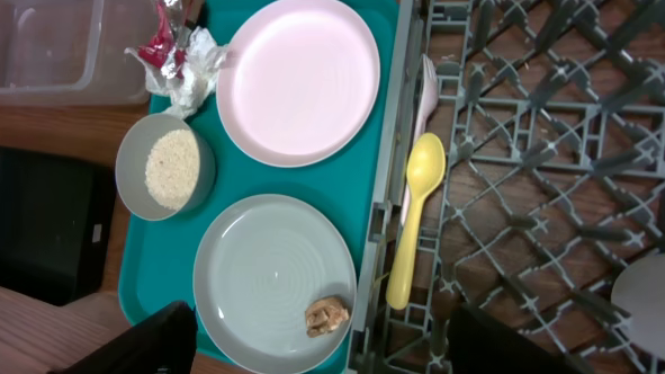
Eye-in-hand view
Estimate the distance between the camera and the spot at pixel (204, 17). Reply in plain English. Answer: Relative to the camera, the spot at pixel (204, 17) sits at a depth of 44.7cm.
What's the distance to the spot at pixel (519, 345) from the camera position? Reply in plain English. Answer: In camera coordinates, the spot at pixel (519, 345) has a depth of 6.9cm.
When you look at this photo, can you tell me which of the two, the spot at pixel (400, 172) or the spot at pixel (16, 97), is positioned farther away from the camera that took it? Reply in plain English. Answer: Seen from the camera, of the spot at pixel (400, 172) and the spot at pixel (16, 97) the further one is the spot at pixel (16, 97).
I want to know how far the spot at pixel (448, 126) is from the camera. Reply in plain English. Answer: The depth of the spot at pixel (448, 126) is 34.6cm.
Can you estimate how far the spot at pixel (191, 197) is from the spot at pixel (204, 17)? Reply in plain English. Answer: Straight-line distance, the spot at pixel (204, 17) to the spot at pixel (191, 197): 23.0cm.
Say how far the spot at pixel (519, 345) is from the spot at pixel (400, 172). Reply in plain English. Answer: The spot at pixel (519, 345) and the spot at pixel (400, 172) sit about 24.2cm from each other.
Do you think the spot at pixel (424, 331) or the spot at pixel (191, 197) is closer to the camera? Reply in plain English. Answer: The nearer to the camera, of the spot at pixel (424, 331) and the spot at pixel (191, 197), is the spot at pixel (424, 331).
